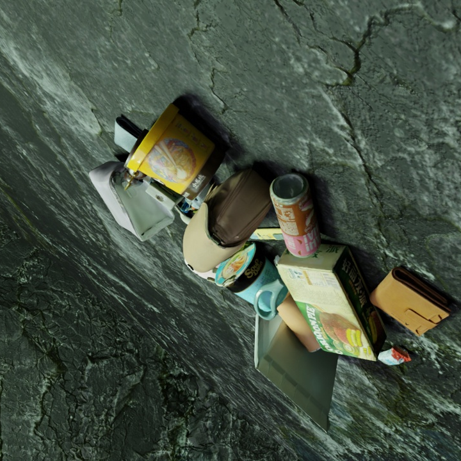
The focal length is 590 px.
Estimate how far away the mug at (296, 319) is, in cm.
120.6
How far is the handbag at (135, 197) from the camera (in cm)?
117.2
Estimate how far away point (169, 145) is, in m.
0.853
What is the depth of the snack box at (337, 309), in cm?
100.6
